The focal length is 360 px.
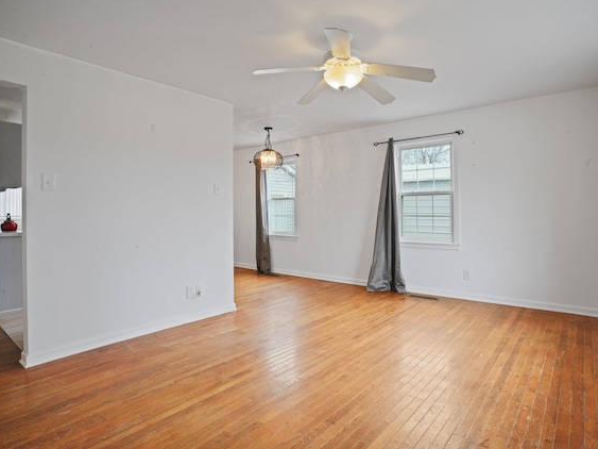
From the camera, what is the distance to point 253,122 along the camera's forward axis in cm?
520

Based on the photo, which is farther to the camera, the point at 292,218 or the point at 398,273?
the point at 292,218

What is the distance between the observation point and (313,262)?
6.32 metres

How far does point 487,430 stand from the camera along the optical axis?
1885 mm

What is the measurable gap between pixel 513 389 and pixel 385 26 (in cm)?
260

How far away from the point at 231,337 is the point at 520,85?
3914mm

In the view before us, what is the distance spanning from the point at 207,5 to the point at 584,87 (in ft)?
13.0

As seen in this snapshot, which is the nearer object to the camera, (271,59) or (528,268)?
(271,59)

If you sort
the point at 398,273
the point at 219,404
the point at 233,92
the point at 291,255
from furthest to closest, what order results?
the point at 291,255 > the point at 398,273 > the point at 233,92 > the point at 219,404

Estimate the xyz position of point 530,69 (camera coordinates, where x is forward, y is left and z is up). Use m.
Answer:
(3.26, -2.16, 1.44)

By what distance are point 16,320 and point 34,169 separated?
2127 millimetres

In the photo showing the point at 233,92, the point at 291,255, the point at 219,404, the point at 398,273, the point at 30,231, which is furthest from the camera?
the point at 291,255

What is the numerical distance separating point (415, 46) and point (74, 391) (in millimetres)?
3489

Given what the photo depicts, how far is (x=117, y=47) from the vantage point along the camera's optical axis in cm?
282

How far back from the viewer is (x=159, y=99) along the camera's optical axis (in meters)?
3.61

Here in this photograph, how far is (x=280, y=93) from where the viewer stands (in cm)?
387

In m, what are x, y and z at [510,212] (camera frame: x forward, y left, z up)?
(4.30, -2.60, 0.15)

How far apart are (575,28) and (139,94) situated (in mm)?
3642

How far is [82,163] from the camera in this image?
3.09 m

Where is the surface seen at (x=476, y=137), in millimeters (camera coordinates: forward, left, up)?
(4515, -2288, 1115)

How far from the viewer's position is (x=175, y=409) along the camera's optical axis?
2.16 m

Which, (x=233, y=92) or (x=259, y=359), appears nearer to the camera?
(x=259, y=359)

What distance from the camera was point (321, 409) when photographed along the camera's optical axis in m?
2.12
